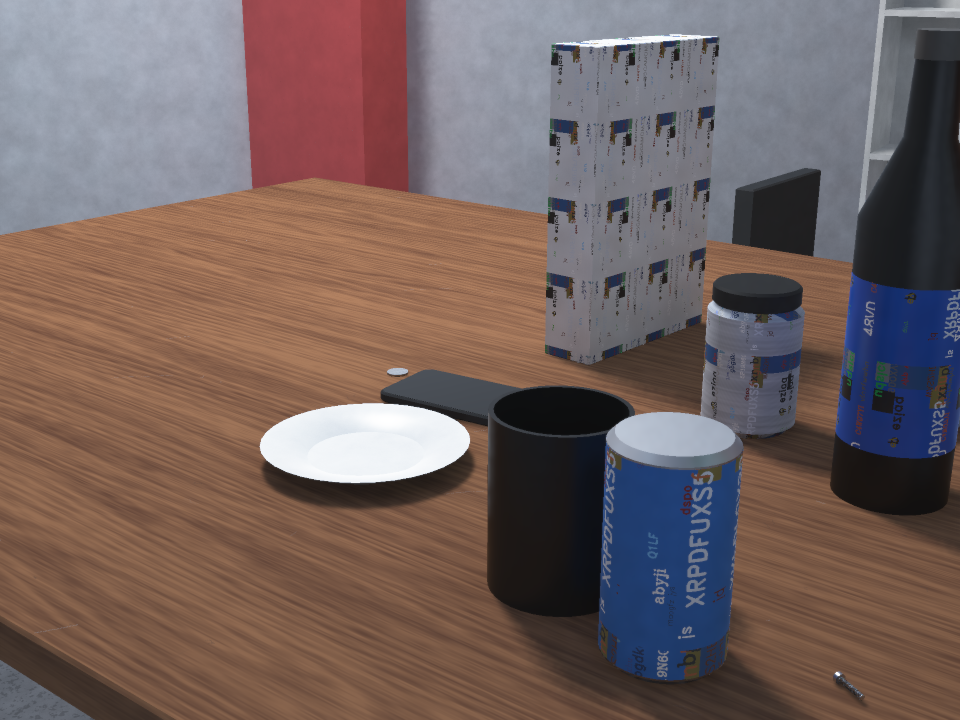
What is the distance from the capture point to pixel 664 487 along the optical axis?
565 mm

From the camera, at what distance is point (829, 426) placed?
0.933 metres

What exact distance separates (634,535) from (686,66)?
2.029 feet

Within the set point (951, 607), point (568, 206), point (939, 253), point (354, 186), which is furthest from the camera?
point (354, 186)

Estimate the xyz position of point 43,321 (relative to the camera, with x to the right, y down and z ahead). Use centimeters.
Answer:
(-42.8, -3.8, 119.2)

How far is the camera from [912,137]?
0.738 m

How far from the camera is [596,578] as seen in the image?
66.1 cm

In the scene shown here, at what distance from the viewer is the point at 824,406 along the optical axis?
97.5 cm

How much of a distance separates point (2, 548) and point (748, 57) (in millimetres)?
3425

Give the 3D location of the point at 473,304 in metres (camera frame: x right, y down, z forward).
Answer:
(-0.007, -0.057, 1.256)

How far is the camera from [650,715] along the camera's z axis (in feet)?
1.894

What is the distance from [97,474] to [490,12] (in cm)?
293.5

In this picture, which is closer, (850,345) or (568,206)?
(850,345)

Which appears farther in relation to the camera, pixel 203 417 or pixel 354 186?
pixel 354 186

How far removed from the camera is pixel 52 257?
144.3cm

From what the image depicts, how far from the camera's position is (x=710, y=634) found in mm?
595

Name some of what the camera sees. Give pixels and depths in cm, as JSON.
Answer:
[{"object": "can", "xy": [668, 545], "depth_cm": 57.4}, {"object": "box", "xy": [627, 191], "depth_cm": 105.6}]

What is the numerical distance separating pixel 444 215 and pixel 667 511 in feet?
3.797
